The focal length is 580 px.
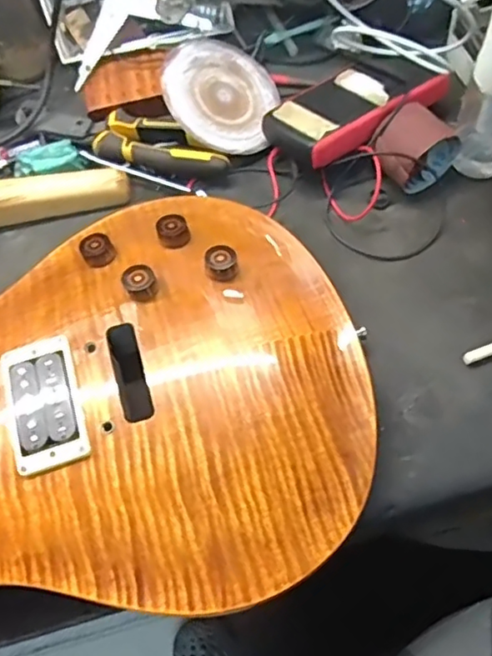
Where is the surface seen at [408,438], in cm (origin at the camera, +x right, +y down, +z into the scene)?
(12.2, 8.4, 42.3)

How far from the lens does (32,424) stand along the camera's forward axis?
0.40 meters

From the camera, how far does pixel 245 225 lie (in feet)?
1.54

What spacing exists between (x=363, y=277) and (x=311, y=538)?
0.23 metres

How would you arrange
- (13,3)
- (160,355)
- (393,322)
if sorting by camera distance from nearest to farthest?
(160,355) → (393,322) → (13,3)

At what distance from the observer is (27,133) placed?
589 mm

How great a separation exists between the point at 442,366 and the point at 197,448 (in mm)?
202

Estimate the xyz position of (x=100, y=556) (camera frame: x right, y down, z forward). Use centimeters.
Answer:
(-9.1, 14.5, 36.8)

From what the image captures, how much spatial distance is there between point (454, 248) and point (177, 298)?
241mm

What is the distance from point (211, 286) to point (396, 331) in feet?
0.50

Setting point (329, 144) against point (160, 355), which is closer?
point (160, 355)

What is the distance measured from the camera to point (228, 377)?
16.02 inches

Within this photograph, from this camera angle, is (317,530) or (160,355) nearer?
(317,530)

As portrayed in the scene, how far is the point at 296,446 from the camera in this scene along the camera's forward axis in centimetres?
38.5

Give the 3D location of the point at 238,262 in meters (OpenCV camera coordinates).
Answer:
(-0.005, -0.050, 0.451)

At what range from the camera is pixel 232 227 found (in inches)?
18.52

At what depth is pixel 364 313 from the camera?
0.47 meters

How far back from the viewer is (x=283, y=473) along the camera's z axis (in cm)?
37.7

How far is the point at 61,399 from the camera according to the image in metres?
0.40

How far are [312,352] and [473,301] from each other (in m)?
0.15

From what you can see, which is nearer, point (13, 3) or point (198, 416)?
point (198, 416)

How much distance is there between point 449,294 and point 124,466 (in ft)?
0.96

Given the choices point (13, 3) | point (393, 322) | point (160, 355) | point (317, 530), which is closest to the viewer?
point (317, 530)
